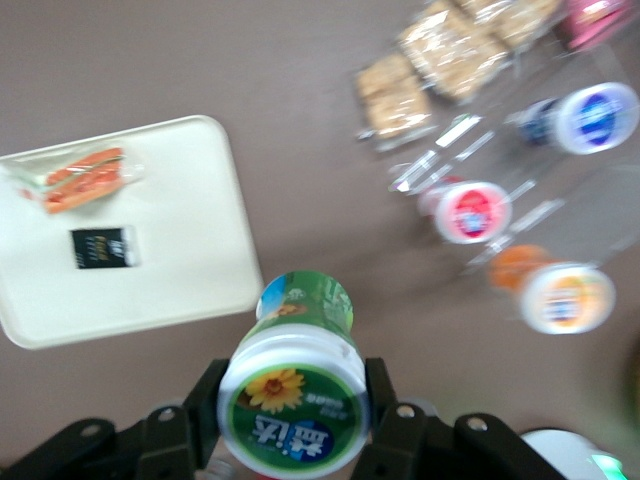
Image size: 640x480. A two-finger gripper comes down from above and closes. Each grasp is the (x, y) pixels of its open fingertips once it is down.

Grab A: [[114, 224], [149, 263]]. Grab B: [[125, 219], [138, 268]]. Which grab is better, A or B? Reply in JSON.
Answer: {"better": "B", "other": "finger_hits_object"}

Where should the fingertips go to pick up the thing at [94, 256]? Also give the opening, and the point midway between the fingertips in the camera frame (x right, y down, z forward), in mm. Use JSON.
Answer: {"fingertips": [[76, 223], [140, 243]], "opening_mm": 90, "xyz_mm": [-291, -10, 518]}

